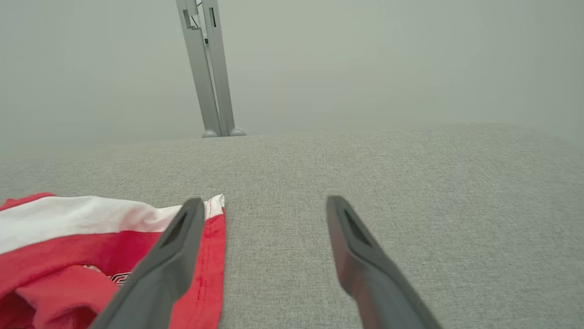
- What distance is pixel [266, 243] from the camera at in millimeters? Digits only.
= 250
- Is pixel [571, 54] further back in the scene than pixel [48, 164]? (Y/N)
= Y.
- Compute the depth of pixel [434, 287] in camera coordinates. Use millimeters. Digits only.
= 219
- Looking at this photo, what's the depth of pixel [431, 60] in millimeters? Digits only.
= 655
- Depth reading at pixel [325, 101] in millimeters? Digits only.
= 696
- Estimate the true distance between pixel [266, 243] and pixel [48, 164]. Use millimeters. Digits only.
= 341
